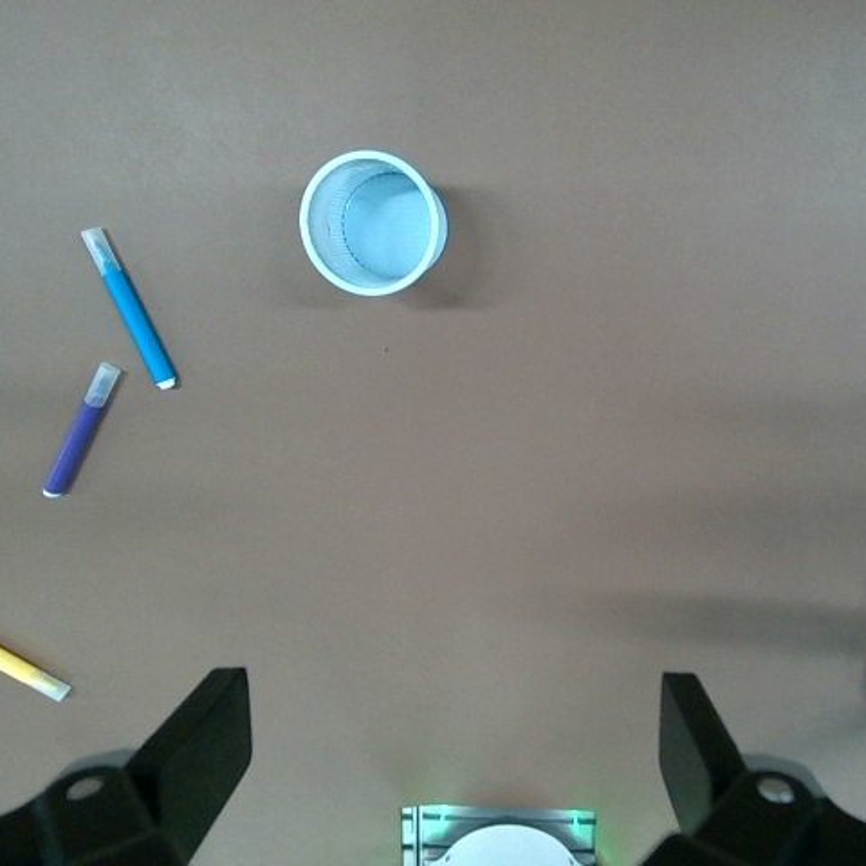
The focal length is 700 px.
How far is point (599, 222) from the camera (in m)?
0.54
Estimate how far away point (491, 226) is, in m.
0.54
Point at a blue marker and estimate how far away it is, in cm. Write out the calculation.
Pixel: (105, 260)
Edges: (91, 230), (169, 386)
Apparent size = √((169 − 91)² + (386 − 230)²) = 174 px
Actual size ≈ 13.3 cm
Depth = focal length × actual size / apparent size = 700 × 13.3 / 174 = 53.5 cm
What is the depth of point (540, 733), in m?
0.67
